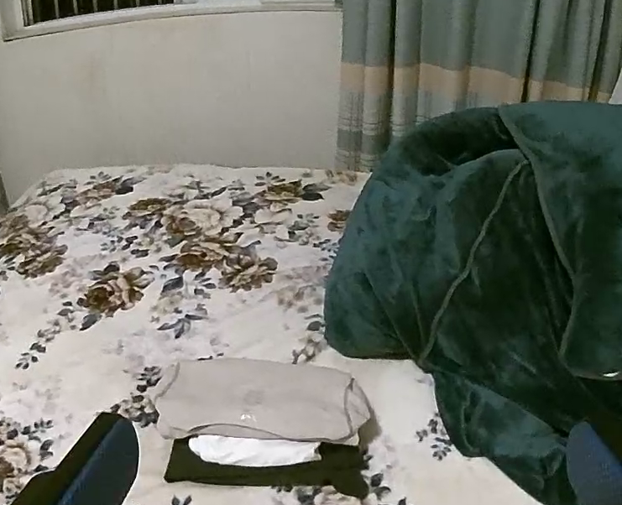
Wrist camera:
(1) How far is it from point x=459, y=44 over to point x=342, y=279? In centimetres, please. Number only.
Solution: 95
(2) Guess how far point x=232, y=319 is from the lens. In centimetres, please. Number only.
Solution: 105
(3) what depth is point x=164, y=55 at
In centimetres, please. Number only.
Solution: 167
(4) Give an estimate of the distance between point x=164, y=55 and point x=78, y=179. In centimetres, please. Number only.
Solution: 52
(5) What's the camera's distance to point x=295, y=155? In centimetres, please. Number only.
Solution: 179
